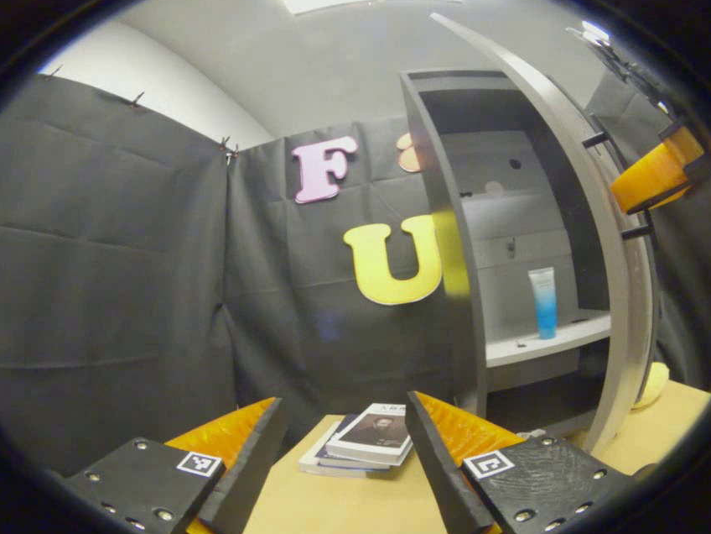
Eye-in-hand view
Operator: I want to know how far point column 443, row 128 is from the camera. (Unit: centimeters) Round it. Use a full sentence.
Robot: Along the camera's viewing axis, point column 443, row 128 is 65 cm out.
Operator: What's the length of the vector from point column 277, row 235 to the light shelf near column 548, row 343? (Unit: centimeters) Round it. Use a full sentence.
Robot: The distance from point column 277, row 235 to the light shelf near column 548, row 343 is 97 cm.
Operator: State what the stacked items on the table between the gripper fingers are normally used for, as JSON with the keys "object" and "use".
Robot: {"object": "books", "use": "reading"}
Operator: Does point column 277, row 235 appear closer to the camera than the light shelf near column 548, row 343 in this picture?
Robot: no
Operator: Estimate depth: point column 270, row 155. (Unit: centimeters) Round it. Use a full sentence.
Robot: The image puts point column 270, row 155 at a depth of 112 cm.
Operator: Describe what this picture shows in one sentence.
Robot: A wide-angle view past two black and orange gripper fingers shows a small stack of books on a light wooden table, an open grey cabinet holding a blue and white tube, and large letters including a pink F and a yellow U on a black cloth backdrop.
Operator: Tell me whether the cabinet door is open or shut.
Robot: Open
